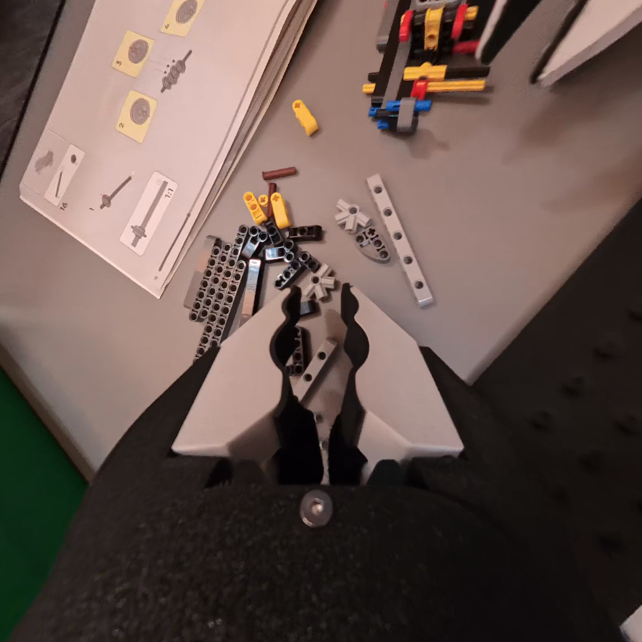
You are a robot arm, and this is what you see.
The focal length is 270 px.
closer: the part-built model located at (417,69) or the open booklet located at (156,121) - the part-built model
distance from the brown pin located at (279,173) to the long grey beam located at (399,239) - 9.6cm
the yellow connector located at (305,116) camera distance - 18.0cm
